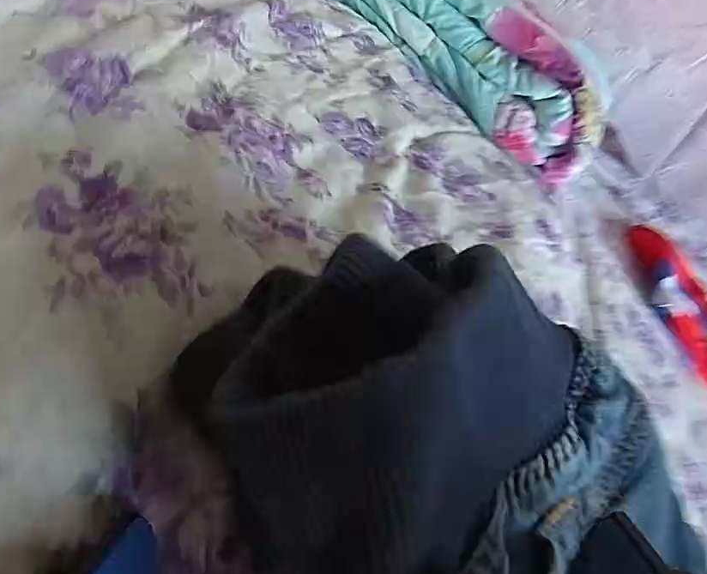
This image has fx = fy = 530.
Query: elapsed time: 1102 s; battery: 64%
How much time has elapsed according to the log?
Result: 1102 s
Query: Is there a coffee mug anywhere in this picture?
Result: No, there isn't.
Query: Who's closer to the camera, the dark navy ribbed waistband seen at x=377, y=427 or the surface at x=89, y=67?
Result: the dark navy ribbed waistband seen at x=377, y=427
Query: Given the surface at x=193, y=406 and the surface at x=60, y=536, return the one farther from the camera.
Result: the surface at x=193, y=406
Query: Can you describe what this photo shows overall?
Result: A piece of clothing with a wide, dark ribbed band and blue denim lies on a pale fabric surface printed with purple flowers. A rolled or folded quilted fabric in mint green and pink is near the top, and a blurry red object with some blue and white is at the right edge. Parts of the picture are blurred, especially the lower left.
